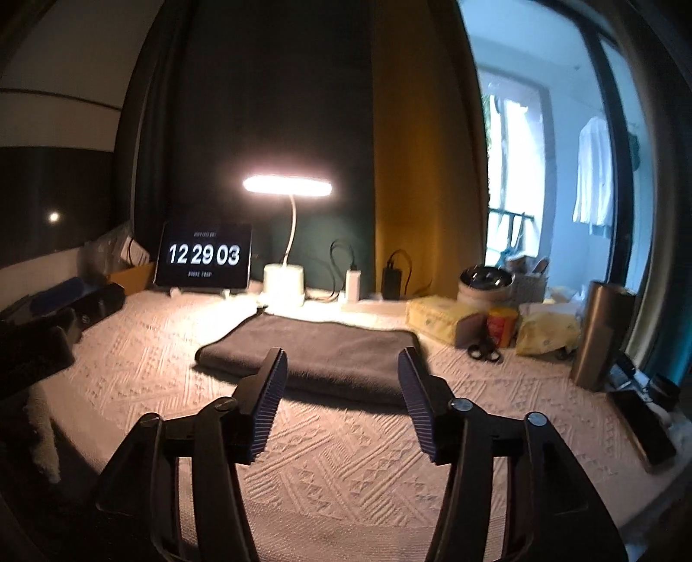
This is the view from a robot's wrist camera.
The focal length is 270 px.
range to the surface at [348, 409] ... 10.5 in.
the surface at [155, 242]/the surface at [363, 101] farther from lens ... The surface at [155, 242].
the surface at [443, 167] depth from viewpoint ... 19.9 in.
